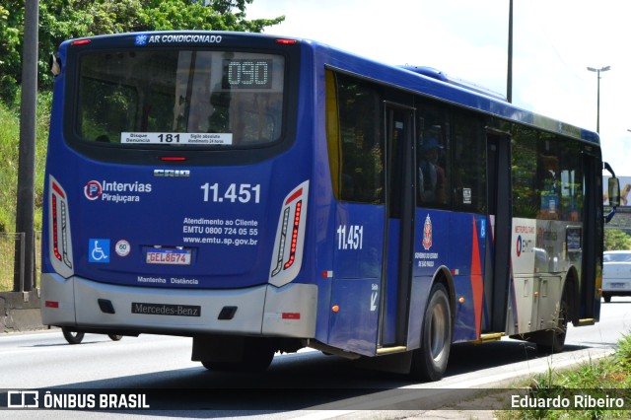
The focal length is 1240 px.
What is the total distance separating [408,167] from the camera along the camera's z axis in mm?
12922

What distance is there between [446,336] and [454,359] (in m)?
3.07

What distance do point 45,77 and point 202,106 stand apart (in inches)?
1156

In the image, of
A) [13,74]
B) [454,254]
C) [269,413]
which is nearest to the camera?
[269,413]

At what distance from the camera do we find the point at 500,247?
1588cm

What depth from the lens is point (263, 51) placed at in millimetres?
10953

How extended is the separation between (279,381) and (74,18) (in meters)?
27.9

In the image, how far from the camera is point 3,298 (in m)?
21.2

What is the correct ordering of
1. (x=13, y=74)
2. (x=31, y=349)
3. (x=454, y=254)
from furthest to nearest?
1. (x=13, y=74)
2. (x=31, y=349)
3. (x=454, y=254)

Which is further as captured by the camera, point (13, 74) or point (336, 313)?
point (13, 74)

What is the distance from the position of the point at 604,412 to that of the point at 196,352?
4168 mm

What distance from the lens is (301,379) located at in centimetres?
1368

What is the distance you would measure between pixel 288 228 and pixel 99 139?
6.76 ft

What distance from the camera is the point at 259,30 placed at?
165 ft

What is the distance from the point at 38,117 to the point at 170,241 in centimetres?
2732

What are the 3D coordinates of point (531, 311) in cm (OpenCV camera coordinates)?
(296, 138, 1702)

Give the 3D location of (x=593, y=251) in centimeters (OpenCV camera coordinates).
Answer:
(445, 67, 1994)

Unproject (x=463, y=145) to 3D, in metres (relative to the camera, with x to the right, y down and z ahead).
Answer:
(1.73, -0.75, 14.49)

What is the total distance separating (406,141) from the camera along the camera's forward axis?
1297 centimetres

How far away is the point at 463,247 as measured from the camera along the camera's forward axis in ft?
47.6

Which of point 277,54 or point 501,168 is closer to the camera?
point 277,54

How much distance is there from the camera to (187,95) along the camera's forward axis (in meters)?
11.2

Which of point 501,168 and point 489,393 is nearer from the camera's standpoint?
point 489,393
